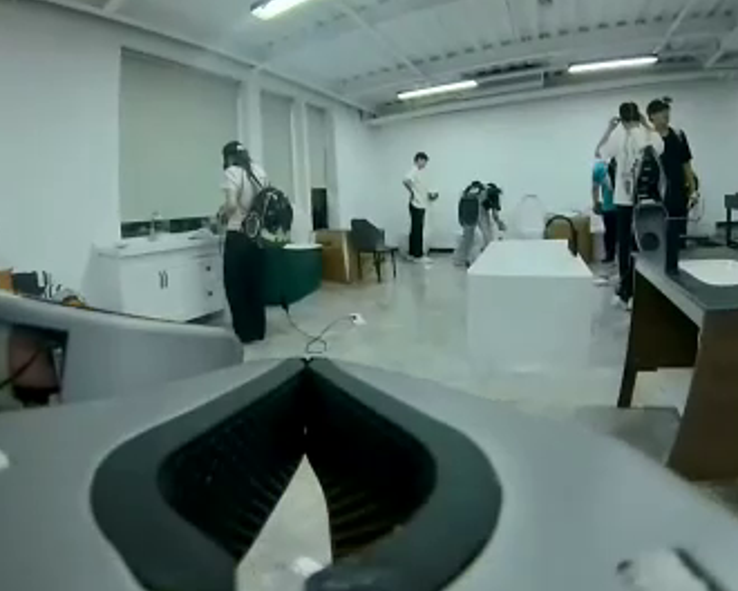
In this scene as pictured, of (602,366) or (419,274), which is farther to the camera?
(419,274)

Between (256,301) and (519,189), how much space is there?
4020 mm

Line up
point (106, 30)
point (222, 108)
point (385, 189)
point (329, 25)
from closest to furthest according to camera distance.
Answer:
point (106, 30)
point (329, 25)
point (222, 108)
point (385, 189)

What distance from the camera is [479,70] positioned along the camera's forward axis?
391.0cm

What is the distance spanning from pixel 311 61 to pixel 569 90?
3.456 m

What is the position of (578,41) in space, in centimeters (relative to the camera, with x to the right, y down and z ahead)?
(255.2, -265.0, 292.1)

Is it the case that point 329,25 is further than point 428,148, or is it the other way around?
point 428,148

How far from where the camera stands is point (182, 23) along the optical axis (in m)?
2.063

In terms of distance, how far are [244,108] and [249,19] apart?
108.9 centimetres

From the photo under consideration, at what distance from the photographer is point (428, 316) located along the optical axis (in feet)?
9.810

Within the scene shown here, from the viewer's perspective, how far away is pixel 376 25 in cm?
242.7

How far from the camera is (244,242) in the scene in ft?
7.152

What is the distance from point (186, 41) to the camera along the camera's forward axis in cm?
216.7

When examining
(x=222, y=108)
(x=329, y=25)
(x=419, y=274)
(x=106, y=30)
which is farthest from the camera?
(x=419, y=274)

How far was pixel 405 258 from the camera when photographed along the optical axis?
216.71 inches

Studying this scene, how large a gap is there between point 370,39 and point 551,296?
10.286 feet

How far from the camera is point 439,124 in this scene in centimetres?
468.2

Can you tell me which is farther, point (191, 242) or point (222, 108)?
point (222, 108)

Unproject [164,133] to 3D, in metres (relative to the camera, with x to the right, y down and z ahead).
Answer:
(-1.872, -1.414, 2.475)

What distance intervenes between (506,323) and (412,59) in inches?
139.33

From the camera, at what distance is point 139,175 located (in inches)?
92.99

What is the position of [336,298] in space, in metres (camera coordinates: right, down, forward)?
(-0.334, 0.040, 3.590)

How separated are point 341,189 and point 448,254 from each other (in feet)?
7.006
